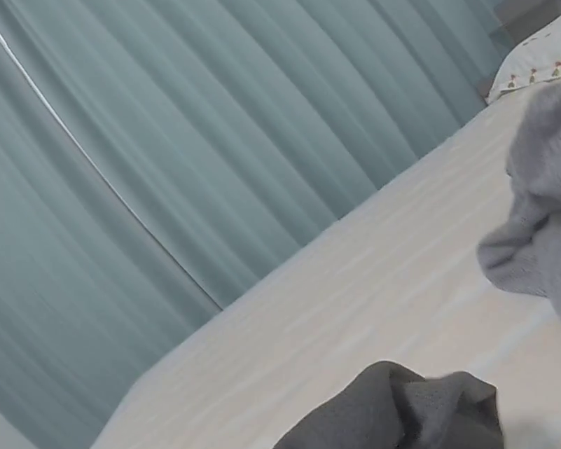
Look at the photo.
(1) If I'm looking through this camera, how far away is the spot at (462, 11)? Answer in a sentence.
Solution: It's 1.23 meters away.
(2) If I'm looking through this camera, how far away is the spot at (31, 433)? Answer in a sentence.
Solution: It's 1.75 meters away.
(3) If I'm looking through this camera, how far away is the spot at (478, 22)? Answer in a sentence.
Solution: It's 1.24 meters away.
